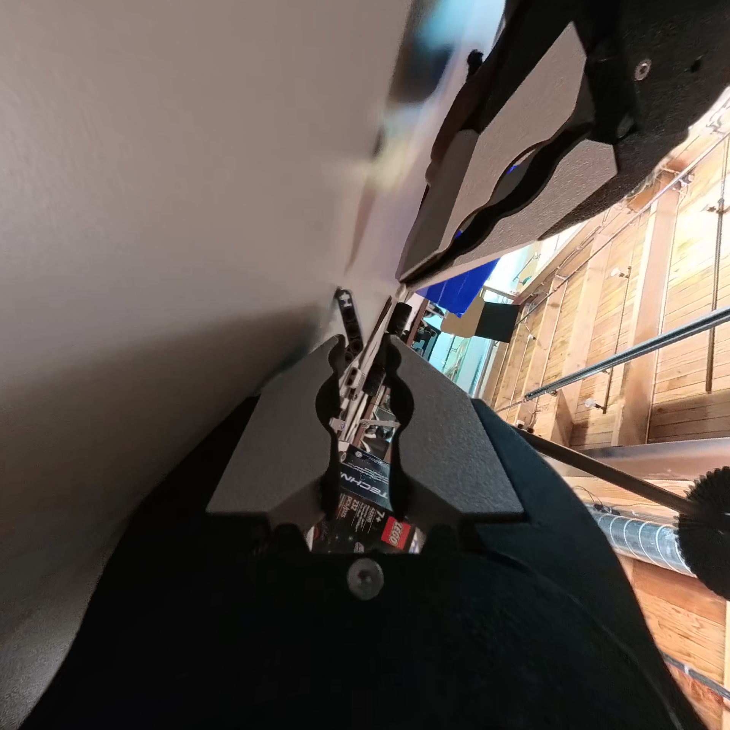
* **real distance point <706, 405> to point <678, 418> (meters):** 0.27
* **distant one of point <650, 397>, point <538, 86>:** point <650, 397>
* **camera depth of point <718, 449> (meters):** 1.51
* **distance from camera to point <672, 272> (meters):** 3.82
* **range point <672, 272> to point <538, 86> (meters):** 5.40
